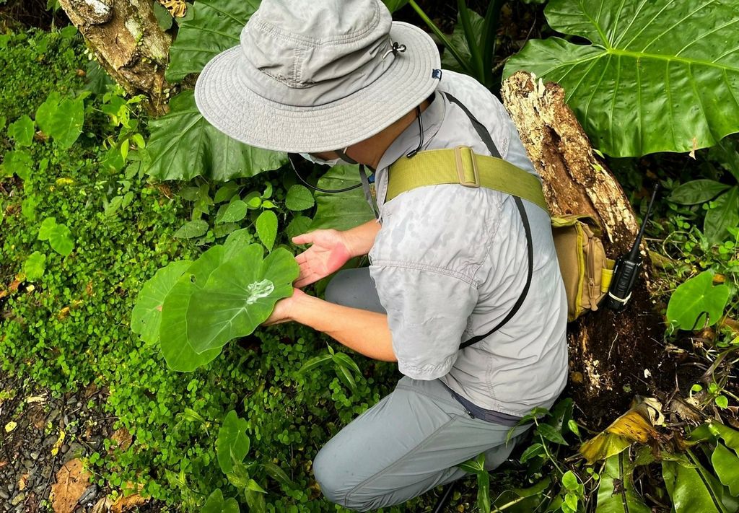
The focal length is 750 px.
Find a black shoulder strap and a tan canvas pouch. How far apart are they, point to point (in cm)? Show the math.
Black shoulder strap: pixel (523, 218), depth ≈ 128.6 cm
Tan canvas pouch: pixel (582, 262), depth ≈ 149.9 cm
Difference across the image ≈ 17.8 cm
Depth difference = 149.9 − 128.6 = 21.3 cm
Distance = √(difference across the image² + depth difference²) = √(17.8² + 21.3²) = 27.8 cm
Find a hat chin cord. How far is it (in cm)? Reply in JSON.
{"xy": [352, 161], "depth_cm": 133.0}
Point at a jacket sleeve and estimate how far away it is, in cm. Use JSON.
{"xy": [424, 314], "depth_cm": 125.1}
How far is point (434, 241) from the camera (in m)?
1.20
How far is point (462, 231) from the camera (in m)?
1.21
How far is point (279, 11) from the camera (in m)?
1.10
